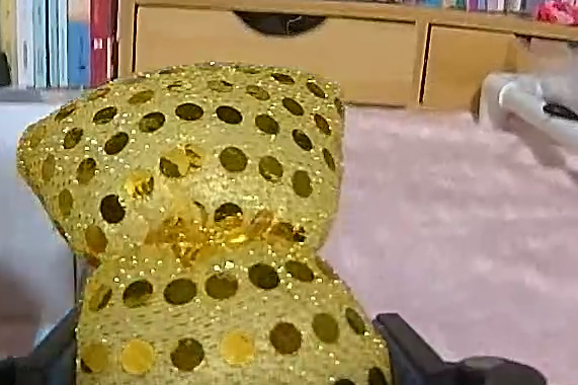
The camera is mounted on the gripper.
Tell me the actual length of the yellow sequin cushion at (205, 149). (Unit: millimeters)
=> 64
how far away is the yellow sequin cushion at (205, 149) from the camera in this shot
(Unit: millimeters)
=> 136
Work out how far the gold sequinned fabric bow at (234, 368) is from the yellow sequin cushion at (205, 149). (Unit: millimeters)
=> 43
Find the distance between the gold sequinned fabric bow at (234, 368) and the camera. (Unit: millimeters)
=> 108
